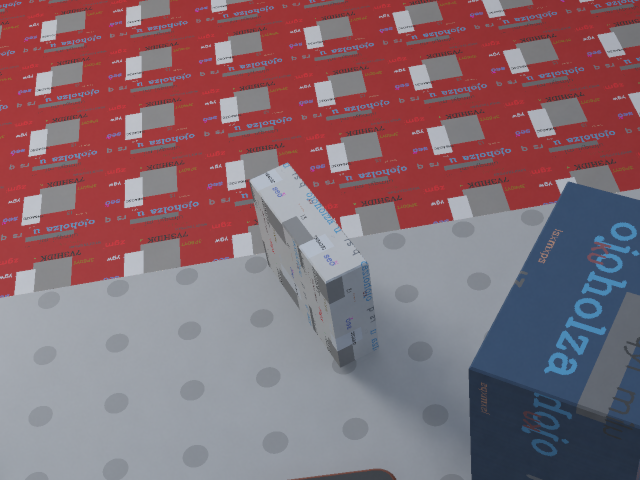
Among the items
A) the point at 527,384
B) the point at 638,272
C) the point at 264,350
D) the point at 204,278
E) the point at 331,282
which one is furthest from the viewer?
the point at 204,278

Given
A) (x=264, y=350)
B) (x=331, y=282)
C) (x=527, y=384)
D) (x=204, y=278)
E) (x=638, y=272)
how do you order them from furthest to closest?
1. (x=204, y=278)
2. (x=264, y=350)
3. (x=331, y=282)
4. (x=638, y=272)
5. (x=527, y=384)

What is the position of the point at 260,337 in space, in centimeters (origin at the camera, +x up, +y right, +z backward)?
(-5.5, -3.4, -60.2)

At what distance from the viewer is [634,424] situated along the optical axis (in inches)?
13.54

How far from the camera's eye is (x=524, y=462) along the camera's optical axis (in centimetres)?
39.2

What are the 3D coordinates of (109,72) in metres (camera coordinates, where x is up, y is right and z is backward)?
(0.363, -0.457, -2.305)

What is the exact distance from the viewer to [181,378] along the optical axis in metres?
0.589

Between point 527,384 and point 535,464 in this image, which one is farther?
point 535,464

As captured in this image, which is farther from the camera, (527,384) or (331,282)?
(331,282)

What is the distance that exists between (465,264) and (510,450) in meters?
0.240

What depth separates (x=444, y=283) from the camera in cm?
61.4

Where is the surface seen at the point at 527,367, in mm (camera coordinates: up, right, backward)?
(-44, 71, -364)

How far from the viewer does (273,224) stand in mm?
579

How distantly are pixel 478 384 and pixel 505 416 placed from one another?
17mm

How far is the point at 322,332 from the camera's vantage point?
22.96 inches

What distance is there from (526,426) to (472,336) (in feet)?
0.694

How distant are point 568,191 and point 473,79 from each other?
1.765m

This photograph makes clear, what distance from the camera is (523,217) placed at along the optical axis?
2.106ft

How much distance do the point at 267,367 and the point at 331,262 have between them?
0.085 meters

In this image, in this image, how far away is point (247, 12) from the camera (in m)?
2.399

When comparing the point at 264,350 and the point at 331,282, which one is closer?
the point at 331,282

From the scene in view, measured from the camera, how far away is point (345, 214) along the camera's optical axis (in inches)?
75.83

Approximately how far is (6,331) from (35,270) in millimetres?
1335
